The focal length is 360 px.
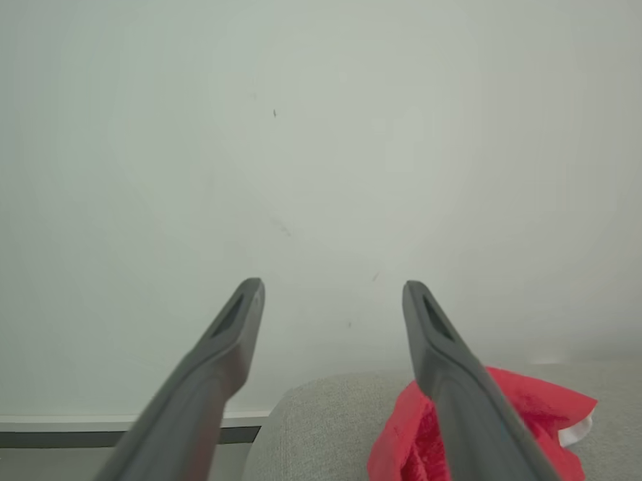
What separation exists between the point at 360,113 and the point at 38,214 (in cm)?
45.1

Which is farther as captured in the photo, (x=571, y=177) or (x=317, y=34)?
(x=571, y=177)

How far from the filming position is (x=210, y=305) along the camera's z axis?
55.3 centimetres

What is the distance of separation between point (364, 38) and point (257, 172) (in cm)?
22.2

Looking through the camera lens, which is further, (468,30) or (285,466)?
(468,30)

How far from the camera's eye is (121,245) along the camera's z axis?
20.03 inches

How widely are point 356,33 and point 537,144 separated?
0.317 m

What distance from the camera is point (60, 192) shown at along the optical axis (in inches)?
18.82

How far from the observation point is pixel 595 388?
329mm

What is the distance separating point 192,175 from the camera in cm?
49.4

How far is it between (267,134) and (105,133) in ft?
0.665

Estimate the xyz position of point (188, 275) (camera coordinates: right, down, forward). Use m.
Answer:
(-0.198, 0.053, 0.535)

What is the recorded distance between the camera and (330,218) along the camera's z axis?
0.536 m

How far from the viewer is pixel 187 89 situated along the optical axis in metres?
0.462

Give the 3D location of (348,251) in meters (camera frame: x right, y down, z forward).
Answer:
(0.042, 0.018, 0.556)

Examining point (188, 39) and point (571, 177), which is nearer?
point (188, 39)

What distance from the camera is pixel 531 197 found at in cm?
56.1

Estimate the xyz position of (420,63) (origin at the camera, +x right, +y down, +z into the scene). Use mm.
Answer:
(133, -237, 483)

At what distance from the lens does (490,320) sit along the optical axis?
0.631 metres

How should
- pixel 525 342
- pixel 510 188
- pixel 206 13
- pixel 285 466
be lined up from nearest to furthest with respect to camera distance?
pixel 285 466, pixel 206 13, pixel 510 188, pixel 525 342

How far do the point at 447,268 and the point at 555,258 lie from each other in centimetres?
20.3

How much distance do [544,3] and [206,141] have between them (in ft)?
1.613

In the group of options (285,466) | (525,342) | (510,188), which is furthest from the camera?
(525,342)
